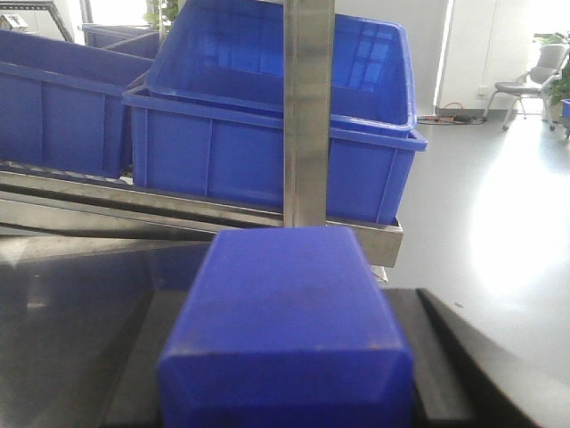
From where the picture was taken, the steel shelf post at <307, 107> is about 0.629 meters away.
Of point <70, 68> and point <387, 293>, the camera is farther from point <70, 68>.
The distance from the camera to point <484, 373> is 0.074 meters.
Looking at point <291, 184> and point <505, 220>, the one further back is point <505, 220>.
